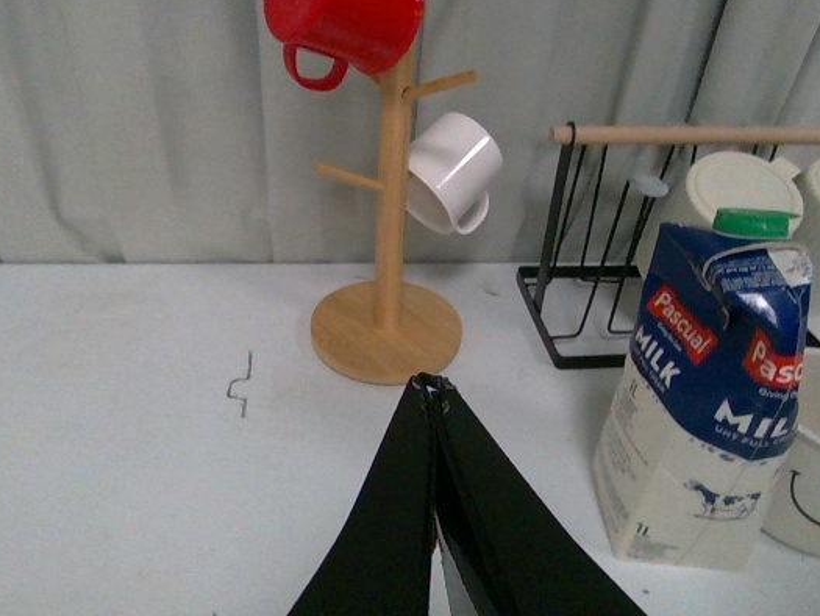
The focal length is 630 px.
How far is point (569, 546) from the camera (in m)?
0.066
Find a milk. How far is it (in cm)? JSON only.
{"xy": [711, 396], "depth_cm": 28.5}
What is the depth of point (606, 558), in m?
0.357
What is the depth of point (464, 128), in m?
0.466
